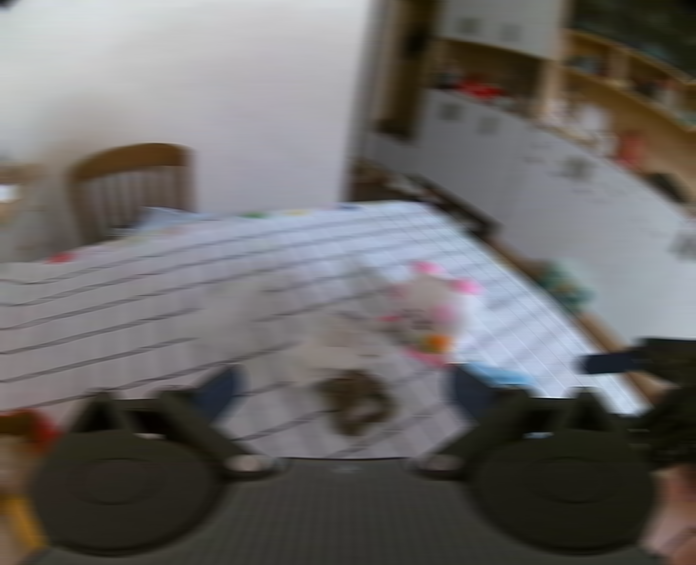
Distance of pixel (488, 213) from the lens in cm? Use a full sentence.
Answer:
The range from the camera to pixel (488, 213) is 216.4 cm.
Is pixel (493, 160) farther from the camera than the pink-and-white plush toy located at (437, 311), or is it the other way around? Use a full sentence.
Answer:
Between pixel (493, 160) and the pink-and-white plush toy located at (437, 311), the one lying at greater depth is pixel (493, 160).
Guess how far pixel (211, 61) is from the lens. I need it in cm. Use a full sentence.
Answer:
The picture puts pixel (211, 61) at a depth of 83.6 cm.
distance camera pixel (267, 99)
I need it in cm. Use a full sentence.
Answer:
The distance between the lens and pixel (267, 99) is 104.4 cm.
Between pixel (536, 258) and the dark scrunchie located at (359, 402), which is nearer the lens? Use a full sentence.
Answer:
In the depth comparison of the dark scrunchie located at (359, 402) and pixel (536, 258), the closer one is the dark scrunchie located at (359, 402).
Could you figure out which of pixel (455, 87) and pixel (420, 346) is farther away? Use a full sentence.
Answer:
Measured from the camera, the farther of pixel (455, 87) and pixel (420, 346) is pixel (455, 87).
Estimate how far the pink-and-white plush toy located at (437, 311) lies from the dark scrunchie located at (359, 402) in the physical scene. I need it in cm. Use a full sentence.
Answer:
distance from the dark scrunchie located at (359, 402) to the pink-and-white plush toy located at (437, 311) is roughly 12.8 cm
